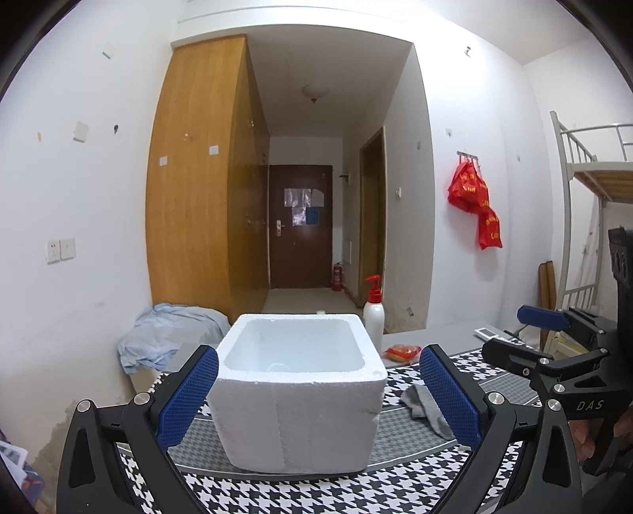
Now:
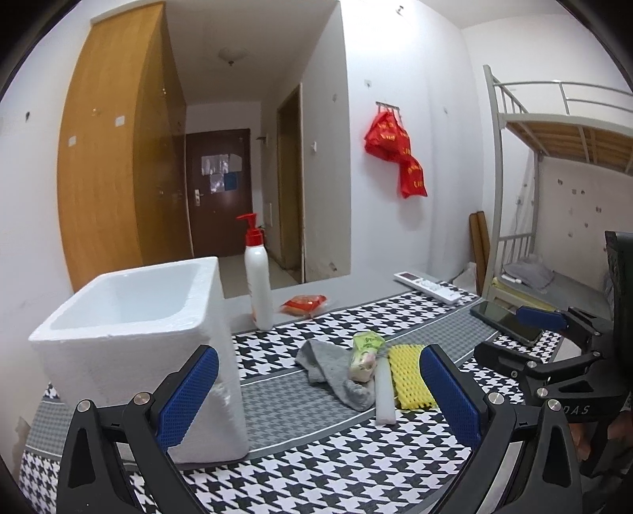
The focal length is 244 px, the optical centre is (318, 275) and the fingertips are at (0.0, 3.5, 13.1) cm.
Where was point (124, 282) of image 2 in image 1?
[270, 326]
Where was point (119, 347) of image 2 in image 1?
[319, 390]
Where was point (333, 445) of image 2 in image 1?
[428, 462]
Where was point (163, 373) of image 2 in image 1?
[351, 410]
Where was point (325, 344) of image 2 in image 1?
[424, 388]
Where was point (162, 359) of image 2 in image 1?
[352, 399]
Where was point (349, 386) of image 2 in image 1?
[442, 421]
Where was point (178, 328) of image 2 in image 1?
[371, 379]
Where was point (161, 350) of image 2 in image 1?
[355, 394]
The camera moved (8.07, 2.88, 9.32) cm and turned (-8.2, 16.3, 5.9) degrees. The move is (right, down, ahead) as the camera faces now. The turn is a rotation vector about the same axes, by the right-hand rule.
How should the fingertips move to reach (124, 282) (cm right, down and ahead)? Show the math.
In image 1: (270, 326)
Lens distortion: too large to triangulate
Depth by eye ≈ 23.4 cm
Right of the camera ≈ -24.3 cm
Down from the camera ≈ 1.0 cm
From the fingertips = (right, down, depth) - fingertips = (-24.3, 1.0, 23.4) - (0.0, 3.5, 13.1) = (-24.3, -2.5, 10.3) cm
Is that point where the fingertips would close? no
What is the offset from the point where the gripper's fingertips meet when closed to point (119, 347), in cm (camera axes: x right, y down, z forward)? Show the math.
In image 1: (319, 390)
Lens distortion: too large to triangulate
Depth by eye ≈ 11.2 cm
Right of the camera ≈ -12.7 cm
Down from the camera ≈ 4.6 cm
From the fingertips = (right, down, depth) - fingertips = (-12.7, 4.6, 11.2) - (0.0, 3.5, 13.1) = (-12.7, 1.1, -1.9) cm
Is that point where the fingertips would close? no
